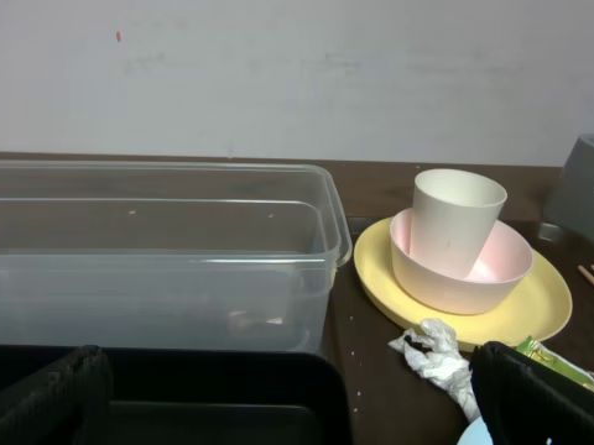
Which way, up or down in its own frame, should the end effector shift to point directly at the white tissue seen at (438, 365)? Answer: down
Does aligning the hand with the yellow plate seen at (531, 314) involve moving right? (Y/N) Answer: Y
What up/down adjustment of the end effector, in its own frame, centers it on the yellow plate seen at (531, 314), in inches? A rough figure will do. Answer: down 5 inches
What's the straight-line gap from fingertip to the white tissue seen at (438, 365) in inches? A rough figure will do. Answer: approx. 8 inches
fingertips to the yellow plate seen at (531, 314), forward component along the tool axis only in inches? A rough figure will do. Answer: approx. 8 inches
